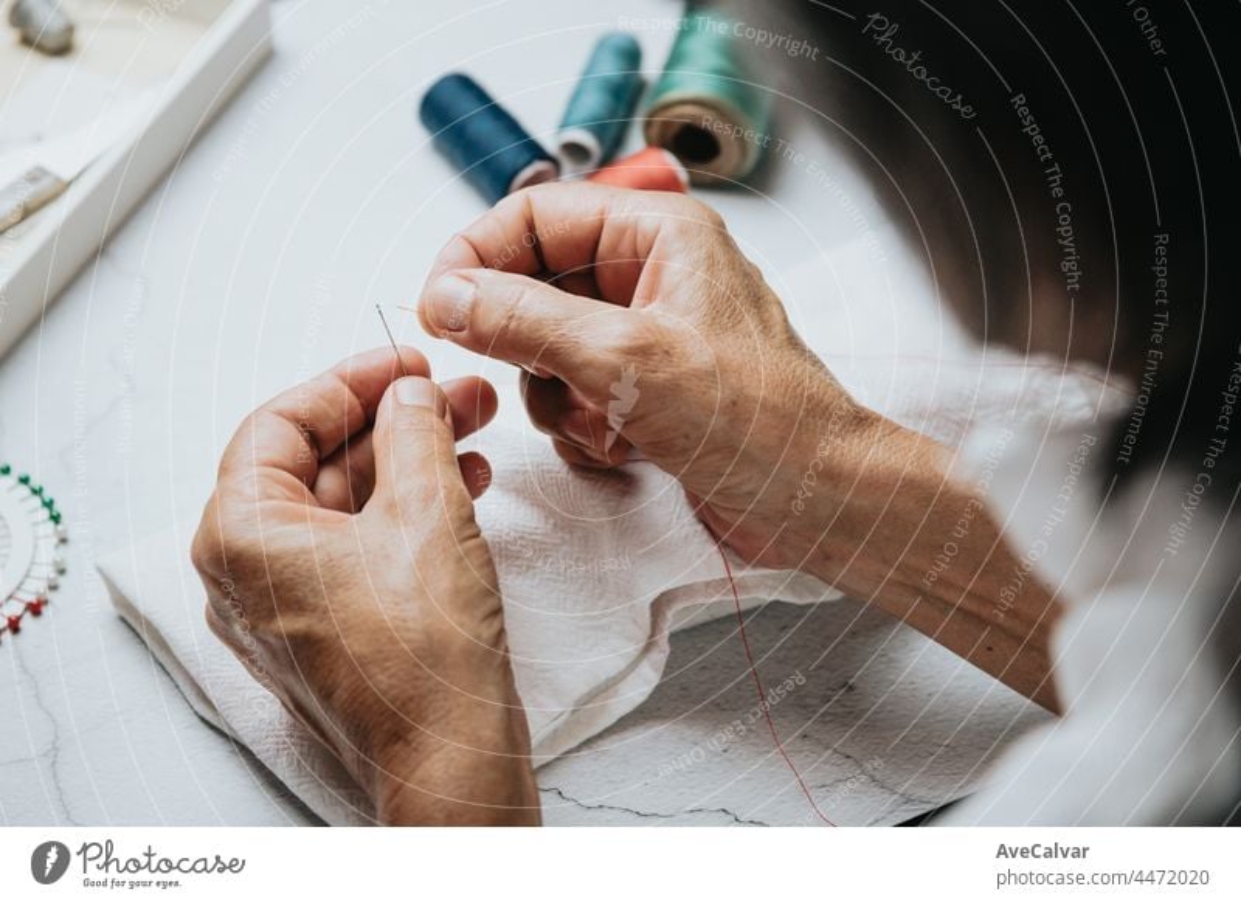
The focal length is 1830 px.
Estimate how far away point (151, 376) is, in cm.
71.6
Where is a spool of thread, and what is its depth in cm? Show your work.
Location: (709, 103)
Edge pixels: (698, 13), (719, 180)
Apparent size = √((719 − 698)² + (180 − 13)²) = 168 px
Physical size ≈ 7.0 cm
Depth = focal length × physical size ÷ apparent size = 1830 × 7.0 ÷ 168 = 76.2 cm
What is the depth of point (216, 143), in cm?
71.4
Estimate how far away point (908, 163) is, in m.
0.778
